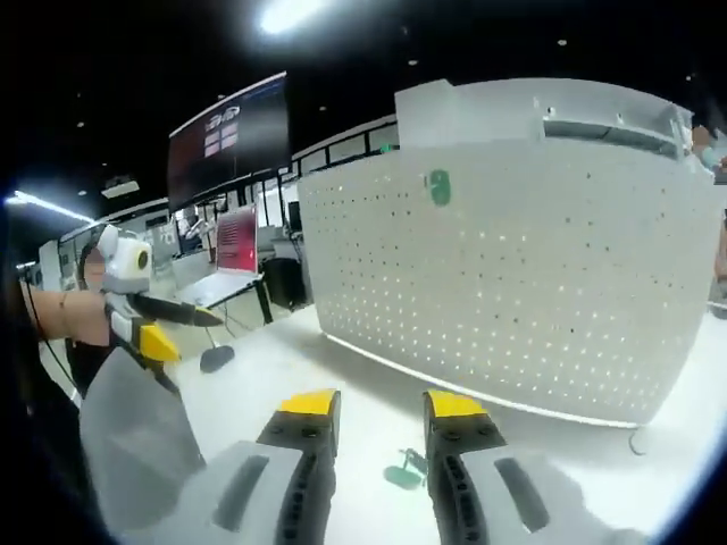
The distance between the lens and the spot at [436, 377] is 14.9 inches.
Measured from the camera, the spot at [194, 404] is 12.5 inches away.
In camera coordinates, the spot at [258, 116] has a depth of 21.0 inches.
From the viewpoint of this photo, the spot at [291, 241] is 111.2 inches away.
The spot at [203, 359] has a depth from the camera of 17.2 inches.
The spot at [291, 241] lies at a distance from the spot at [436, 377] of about 109.9 inches.
